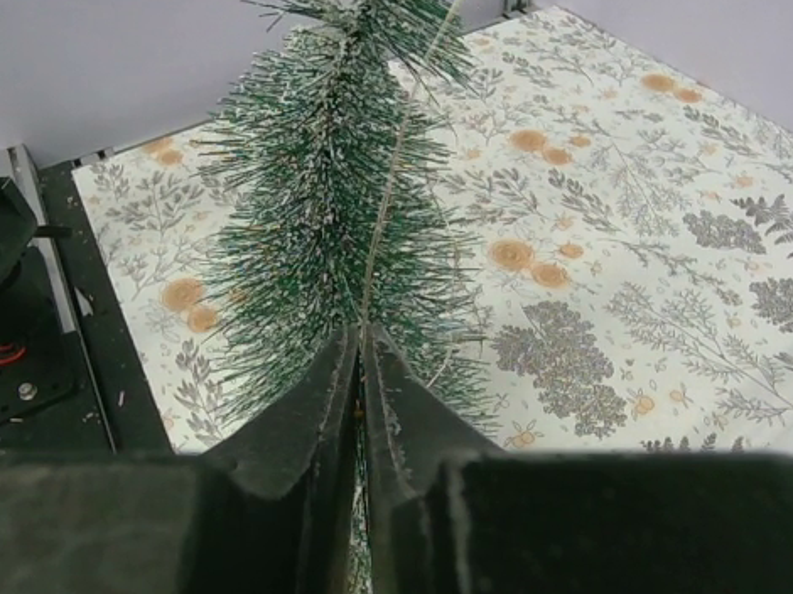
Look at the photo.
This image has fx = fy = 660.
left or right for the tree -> left
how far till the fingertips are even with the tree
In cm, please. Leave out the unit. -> 9.3
